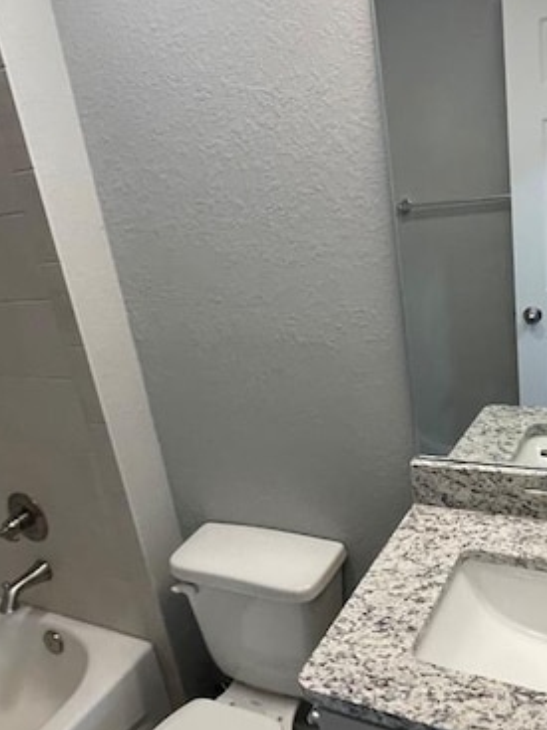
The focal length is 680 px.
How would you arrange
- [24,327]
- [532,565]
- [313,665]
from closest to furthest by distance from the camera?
[313,665], [532,565], [24,327]

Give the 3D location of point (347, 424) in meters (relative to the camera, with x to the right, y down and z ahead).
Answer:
(0.16, 0.14, 1.44)

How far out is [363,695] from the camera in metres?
0.88

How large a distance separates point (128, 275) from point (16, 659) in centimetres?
122

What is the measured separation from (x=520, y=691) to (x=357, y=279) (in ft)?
2.52

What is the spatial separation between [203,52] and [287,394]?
0.69 metres

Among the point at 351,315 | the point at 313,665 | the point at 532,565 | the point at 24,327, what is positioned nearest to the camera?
the point at 313,665

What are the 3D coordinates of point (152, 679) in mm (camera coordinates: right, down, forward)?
(-321, 843, 1746)

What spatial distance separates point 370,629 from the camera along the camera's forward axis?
1.00m

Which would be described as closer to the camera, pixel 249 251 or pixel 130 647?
pixel 249 251

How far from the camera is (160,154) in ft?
4.73

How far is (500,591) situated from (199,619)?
80 centimetres

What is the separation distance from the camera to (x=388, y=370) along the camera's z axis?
1.35 meters

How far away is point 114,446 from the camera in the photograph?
161 cm

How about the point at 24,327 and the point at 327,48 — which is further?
the point at 24,327

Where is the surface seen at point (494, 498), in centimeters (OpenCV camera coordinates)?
(41, 26, 125)

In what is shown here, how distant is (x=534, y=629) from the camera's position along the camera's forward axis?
3.58 ft

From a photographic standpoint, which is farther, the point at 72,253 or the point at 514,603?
the point at 72,253

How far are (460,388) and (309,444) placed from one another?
1.23 feet

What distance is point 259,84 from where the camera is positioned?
1.29 metres

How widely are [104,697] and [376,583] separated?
0.90 metres

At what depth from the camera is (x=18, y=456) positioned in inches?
70.7

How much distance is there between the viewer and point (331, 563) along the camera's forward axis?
1498 mm
